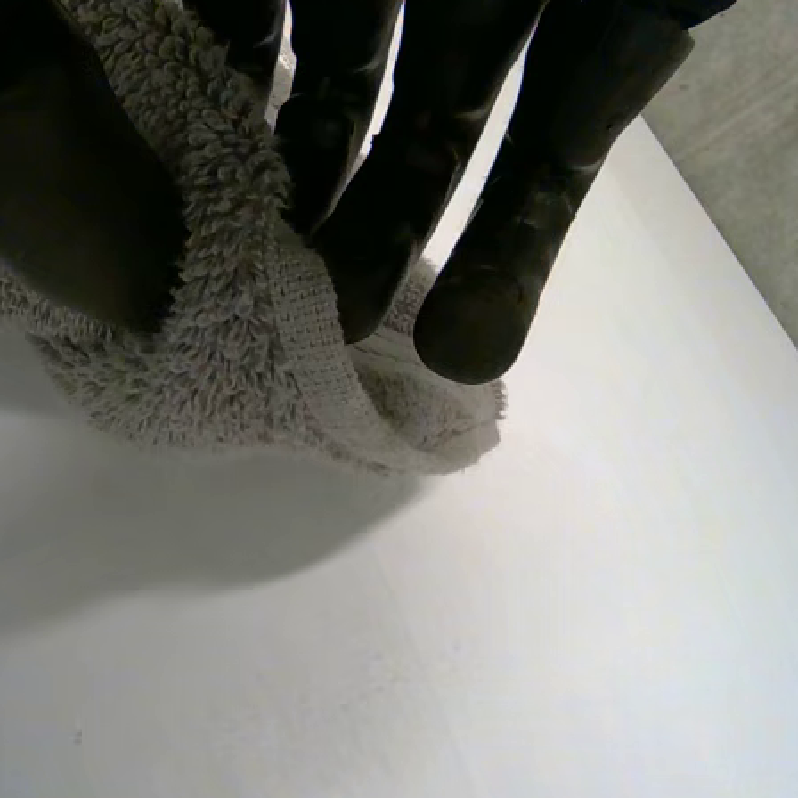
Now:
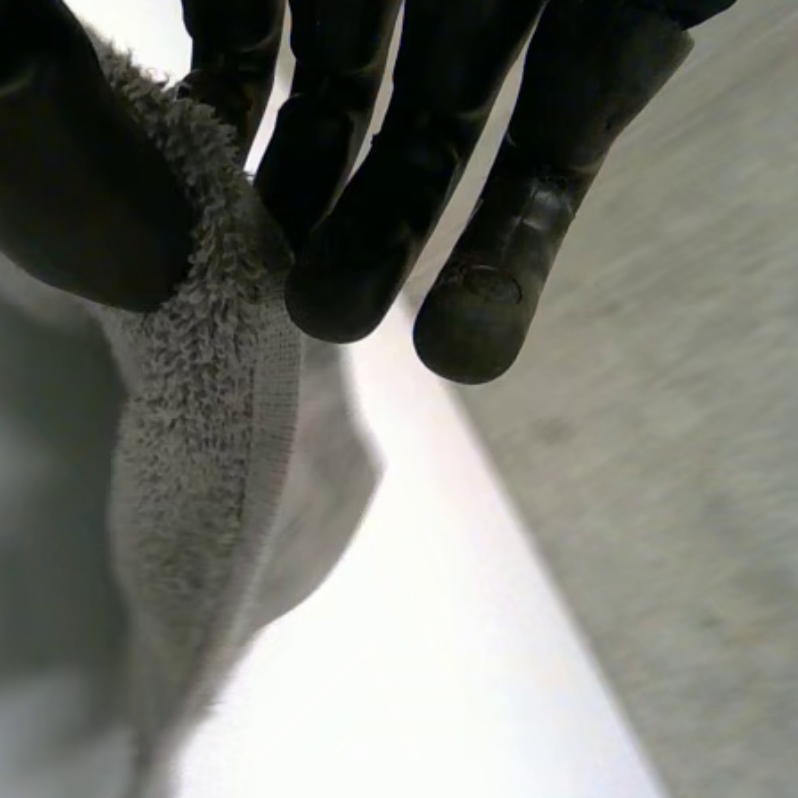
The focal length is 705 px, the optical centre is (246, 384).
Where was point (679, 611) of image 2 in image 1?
out of view
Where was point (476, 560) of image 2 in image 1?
out of view
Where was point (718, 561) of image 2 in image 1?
out of view
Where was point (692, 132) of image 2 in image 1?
out of view
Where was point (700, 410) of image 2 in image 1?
out of view
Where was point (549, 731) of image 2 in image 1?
out of view
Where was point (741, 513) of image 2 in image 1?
out of view
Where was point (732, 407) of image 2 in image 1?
out of view
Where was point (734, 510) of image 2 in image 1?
out of view
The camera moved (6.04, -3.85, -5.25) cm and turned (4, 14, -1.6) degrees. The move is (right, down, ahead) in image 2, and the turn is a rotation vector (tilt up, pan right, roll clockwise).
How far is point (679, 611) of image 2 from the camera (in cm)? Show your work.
Match in image 1: out of view, so can't triangulate
Depth by eye ~ 61.0 cm
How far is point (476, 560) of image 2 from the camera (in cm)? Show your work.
Match in image 1: out of view, so can't triangulate
Depth by eye ~ 59.0 cm
